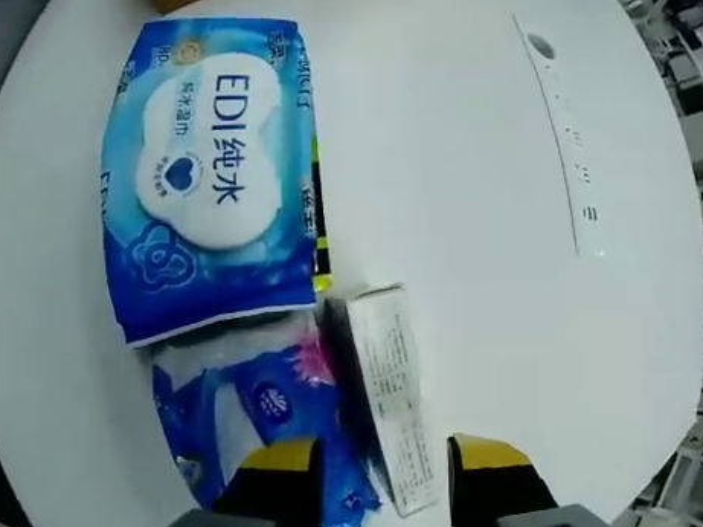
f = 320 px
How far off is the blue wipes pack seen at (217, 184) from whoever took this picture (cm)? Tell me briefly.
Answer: Roughly 13.9 cm from the viewpoint.
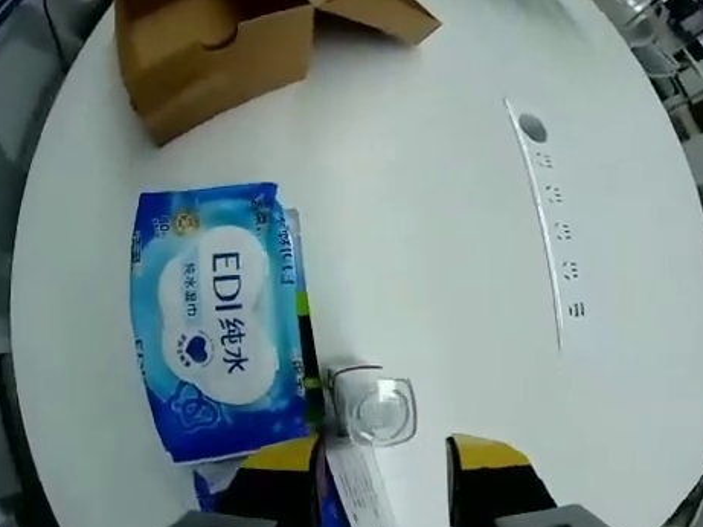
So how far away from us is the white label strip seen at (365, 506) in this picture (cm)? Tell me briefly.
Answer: I'd estimate 15.1 cm.
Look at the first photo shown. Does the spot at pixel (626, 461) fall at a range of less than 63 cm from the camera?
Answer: Yes
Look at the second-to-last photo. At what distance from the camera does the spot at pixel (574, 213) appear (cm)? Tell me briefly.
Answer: The depth is 24.8 cm.
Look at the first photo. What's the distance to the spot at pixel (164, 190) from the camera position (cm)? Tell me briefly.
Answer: The spot at pixel (164, 190) sits about 13.0 cm away.
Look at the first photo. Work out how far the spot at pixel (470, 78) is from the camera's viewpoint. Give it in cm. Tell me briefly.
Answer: 23.1 cm.
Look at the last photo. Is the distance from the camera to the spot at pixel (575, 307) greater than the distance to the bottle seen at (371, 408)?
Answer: Yes
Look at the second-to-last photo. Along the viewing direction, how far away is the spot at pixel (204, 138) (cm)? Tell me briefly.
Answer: It's roughly 13.8 cm from the lens.
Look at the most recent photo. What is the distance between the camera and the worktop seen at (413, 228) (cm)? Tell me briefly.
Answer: That's 25.9 cm.
